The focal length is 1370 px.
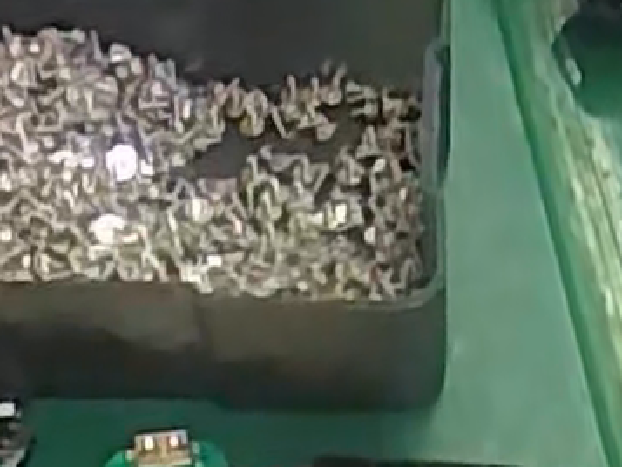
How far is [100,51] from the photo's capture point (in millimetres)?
388

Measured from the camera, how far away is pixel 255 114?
396 millimetres

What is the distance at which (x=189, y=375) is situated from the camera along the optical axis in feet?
1.098

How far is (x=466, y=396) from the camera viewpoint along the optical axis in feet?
1.128

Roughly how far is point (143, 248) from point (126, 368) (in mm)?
30

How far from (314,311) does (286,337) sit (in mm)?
13

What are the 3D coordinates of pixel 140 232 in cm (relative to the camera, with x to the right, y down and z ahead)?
(-4.3, 0.0, 34.7)

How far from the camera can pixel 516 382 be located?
34.6 centimetres

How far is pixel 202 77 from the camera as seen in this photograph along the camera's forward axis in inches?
15.64

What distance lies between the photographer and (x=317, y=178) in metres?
0.377

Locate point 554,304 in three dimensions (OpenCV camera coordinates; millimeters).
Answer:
(63, 18, 357)

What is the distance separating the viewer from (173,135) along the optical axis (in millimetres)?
392

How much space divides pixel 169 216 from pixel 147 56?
0.183ft

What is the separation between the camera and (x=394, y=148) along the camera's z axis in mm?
384

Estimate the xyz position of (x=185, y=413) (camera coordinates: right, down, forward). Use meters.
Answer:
(-0.031, 0.045, 0.346)

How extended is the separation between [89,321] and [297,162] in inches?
3.42

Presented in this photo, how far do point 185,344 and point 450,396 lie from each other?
68mm

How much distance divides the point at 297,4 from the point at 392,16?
27 millimetres
